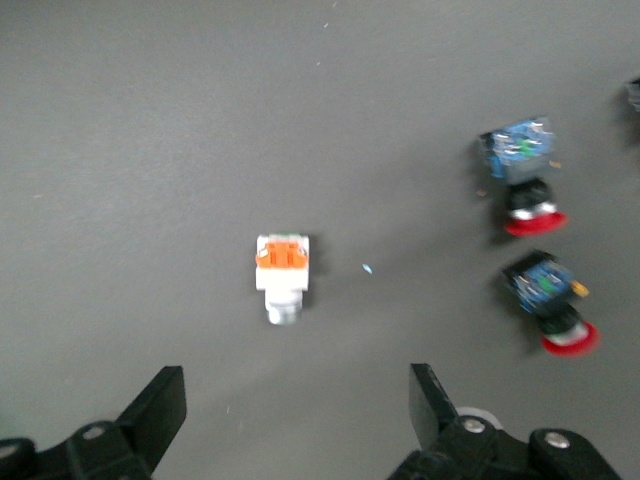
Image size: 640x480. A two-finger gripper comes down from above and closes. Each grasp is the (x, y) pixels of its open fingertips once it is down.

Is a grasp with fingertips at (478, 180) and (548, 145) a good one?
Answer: Yes

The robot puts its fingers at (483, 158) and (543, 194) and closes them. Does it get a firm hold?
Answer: No

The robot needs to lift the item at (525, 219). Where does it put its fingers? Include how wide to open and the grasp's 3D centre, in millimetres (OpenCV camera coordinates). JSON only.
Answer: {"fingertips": [[461, 190], [565, 167]], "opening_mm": 78, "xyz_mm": [139, -48, 282]}

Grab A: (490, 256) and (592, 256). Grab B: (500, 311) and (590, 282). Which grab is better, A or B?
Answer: B

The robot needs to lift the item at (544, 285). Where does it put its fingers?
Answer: [[508, 317], [584, 274]]

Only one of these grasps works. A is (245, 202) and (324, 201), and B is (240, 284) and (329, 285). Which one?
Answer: B

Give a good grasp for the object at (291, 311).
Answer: [[247, 274], [322, 274]]

